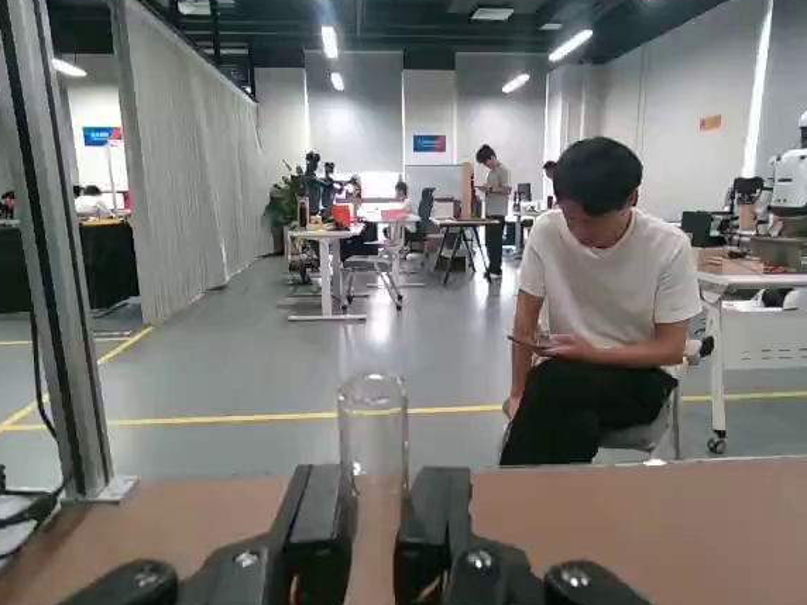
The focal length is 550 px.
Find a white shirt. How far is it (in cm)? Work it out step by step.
Pixel: (604, 296)
Edges: (521, 279), (696, 276)
Size in the image = sqrt((696 - 521)^2 + (279 - 276)^2) = 175 px
True size: about 45.0 cm
Distance = focal length * true size / size in the image = 550 * 45.0 / 175 = 141.4 cm
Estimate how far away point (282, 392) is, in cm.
301.0
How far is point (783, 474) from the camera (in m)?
0.66
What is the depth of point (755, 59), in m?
4.95
